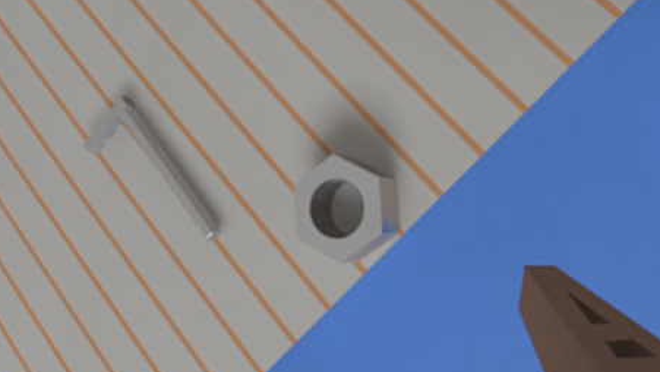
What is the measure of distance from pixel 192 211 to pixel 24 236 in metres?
0.081

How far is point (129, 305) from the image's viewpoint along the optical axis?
0.835 feet

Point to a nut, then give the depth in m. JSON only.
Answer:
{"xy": [319, 213], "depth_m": 0.215}

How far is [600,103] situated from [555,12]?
26 mm

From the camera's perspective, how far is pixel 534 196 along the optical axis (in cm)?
19.7

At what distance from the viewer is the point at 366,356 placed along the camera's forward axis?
216 mm

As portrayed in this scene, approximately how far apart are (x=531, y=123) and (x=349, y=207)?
56mm

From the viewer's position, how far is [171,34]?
0.250 metres

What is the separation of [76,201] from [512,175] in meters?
0.152

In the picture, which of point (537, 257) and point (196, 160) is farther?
point (196, 160)

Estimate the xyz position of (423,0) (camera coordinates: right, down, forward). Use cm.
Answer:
(2.6, -5.1, 21.1)

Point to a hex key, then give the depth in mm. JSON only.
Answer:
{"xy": [157, 158], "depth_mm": 244}

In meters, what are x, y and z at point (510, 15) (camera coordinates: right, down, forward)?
(0.047, -0.044, 0.201)

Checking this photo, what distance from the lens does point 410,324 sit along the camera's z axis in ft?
0.691

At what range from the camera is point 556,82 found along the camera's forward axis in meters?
0.195

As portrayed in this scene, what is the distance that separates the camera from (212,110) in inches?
9.51

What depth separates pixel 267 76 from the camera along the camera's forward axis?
0.233m
